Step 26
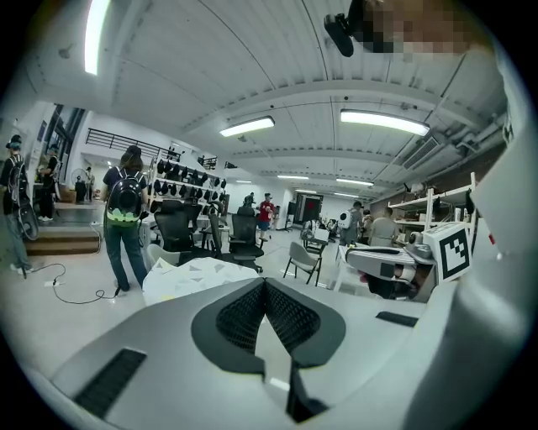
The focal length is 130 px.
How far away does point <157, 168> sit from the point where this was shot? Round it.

I'd estimate 202cm.

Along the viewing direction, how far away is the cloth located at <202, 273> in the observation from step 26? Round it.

Approximately 73cm.

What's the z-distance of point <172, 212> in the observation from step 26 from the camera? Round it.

Looks like 161cm.

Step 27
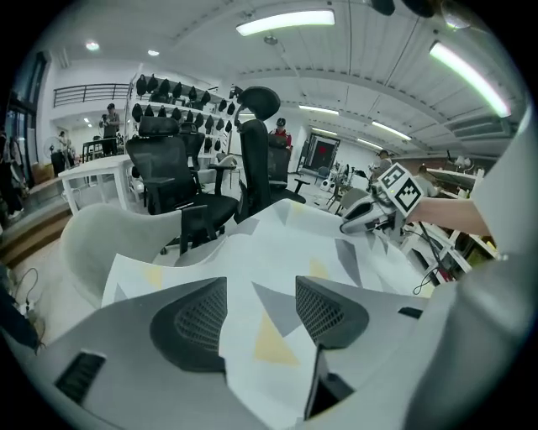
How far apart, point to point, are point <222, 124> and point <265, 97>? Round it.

Best guess: 243cm.

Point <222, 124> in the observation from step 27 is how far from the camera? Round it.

Looks like 224cm.

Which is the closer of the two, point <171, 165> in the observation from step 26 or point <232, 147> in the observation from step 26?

Point <171, 165> in the observation from step 26 is nearer.

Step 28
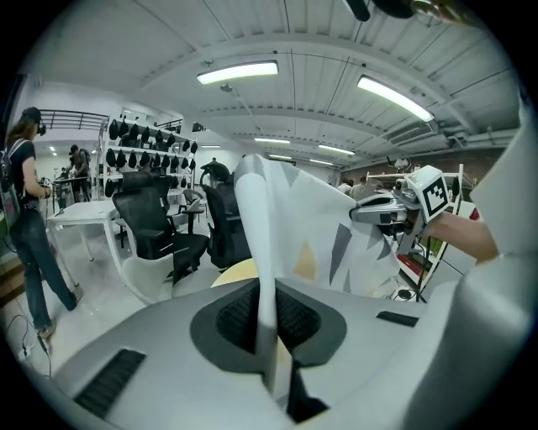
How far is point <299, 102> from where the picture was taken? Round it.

Estimated at 215cm.

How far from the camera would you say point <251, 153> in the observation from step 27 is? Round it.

That's 57cm.

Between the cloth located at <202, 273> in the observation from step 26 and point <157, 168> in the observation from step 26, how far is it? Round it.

I'd say 260cm.

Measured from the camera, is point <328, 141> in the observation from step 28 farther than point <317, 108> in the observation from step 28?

Yes.

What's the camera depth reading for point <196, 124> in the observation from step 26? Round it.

228cm, roughly.

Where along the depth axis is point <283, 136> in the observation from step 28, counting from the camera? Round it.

Close to 446cm.

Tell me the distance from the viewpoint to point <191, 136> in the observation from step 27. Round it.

Maybe 148cm.

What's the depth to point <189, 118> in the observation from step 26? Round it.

Approximately 219cm.

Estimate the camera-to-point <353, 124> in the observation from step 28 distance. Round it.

The camera is 228cm from point <353, 124> in the observation from step 28.

